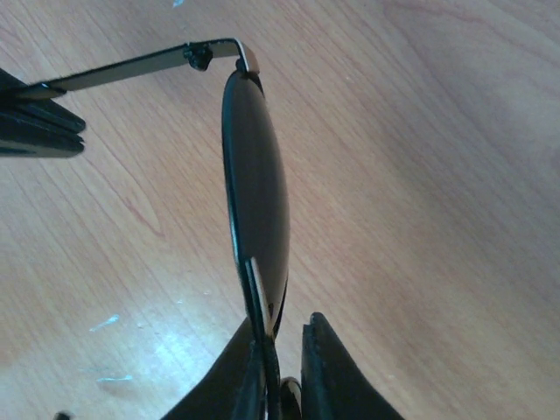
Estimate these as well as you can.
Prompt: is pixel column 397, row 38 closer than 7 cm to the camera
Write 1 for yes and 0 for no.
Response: 0

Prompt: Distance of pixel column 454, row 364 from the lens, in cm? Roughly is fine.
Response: 15 cm

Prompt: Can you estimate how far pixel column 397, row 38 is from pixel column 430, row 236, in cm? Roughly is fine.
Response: 10 cm

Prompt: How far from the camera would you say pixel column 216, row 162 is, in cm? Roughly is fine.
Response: 18 cm

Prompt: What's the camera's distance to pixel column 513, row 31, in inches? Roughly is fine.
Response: 6 in

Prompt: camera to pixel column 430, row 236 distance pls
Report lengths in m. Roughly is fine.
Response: 0.16 m

